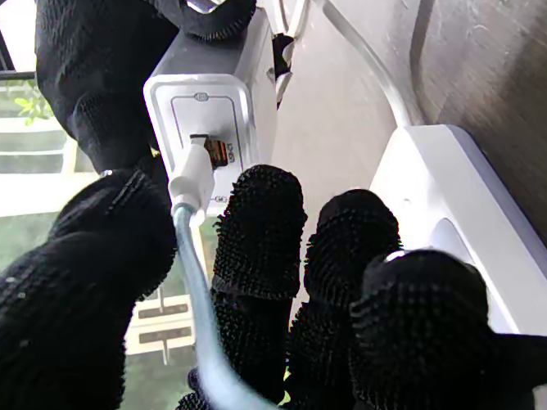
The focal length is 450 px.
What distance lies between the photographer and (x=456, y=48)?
0.164 m

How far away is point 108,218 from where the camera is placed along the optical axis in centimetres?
8.1

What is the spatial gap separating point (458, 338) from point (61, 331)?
0.055 metres

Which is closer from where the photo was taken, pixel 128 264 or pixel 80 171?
pixel 128 264

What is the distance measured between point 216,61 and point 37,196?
0.832 m

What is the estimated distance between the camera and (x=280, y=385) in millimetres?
97

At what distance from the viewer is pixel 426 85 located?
0.185 meters

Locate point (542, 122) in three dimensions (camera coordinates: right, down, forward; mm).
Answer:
(78, -24, 126)

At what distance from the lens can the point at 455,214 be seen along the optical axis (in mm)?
132

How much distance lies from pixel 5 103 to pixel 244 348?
115.0cm

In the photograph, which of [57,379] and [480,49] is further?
[480,49]

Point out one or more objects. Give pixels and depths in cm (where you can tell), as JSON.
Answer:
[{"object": "light blue cable", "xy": [225, 392]}, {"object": "white power strip", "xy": [469, 224], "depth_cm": 12.9}]

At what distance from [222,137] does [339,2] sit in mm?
171

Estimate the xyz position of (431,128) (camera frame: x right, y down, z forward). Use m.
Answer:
(0.057, -0.027, 0.158)

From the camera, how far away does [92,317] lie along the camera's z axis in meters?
0.066

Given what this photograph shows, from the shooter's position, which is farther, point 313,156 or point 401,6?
point 313,156

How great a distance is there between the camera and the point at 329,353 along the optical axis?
9.4cm

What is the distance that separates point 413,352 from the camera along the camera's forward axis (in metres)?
0.061
